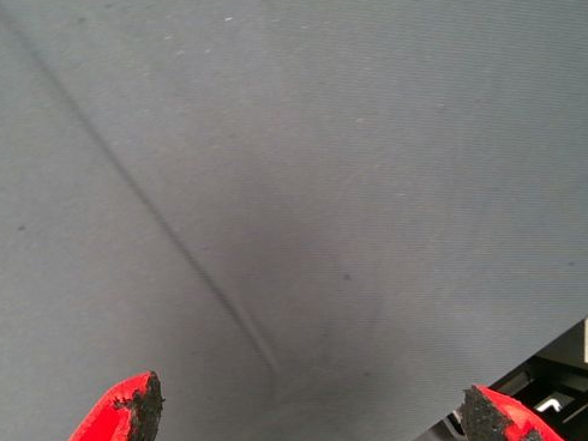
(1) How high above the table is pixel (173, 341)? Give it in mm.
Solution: 0mm
